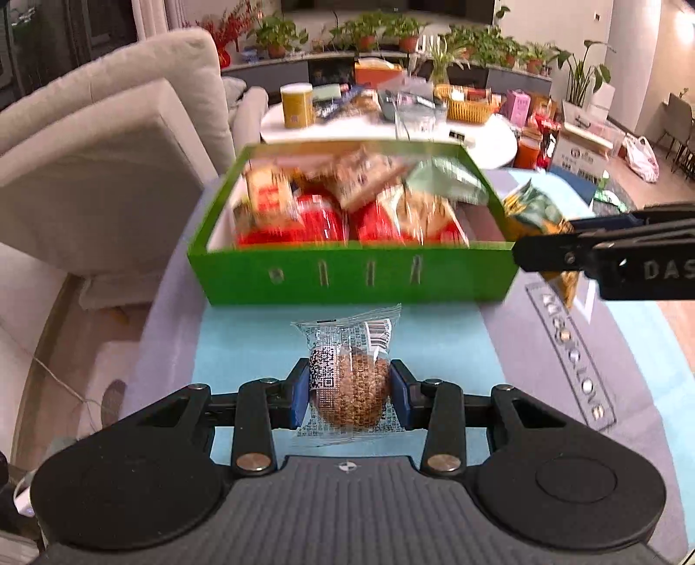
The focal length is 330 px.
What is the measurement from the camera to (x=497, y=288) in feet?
0.897

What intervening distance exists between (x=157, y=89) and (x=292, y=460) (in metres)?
0.450

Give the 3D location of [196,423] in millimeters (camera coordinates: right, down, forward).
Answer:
(-39, 34, 73)

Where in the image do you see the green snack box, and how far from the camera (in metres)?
(356, 278), 0.263 metres

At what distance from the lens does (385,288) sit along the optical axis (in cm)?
27.2

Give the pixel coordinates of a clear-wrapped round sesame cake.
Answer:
(350,391)

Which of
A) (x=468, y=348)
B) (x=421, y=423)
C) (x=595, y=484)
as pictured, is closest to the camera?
(x=595, y=484)

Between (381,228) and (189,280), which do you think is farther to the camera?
(189,280)

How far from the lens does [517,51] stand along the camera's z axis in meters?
1.774

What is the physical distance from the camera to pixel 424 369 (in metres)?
0.245

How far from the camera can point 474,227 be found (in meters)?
0.342

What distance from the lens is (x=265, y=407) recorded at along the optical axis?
0.085 m

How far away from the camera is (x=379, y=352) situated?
0.143m

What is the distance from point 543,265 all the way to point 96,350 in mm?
1138

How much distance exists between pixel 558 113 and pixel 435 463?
3.202 meters

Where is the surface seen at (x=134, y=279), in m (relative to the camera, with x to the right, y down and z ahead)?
(-0.579, -0.032, 0.749)

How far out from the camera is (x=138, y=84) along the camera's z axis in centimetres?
32.7

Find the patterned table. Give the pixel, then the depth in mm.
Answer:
[565, 370], 235 mm

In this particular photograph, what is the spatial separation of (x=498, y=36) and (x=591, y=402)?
9.108ft

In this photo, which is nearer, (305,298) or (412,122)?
(305,298)
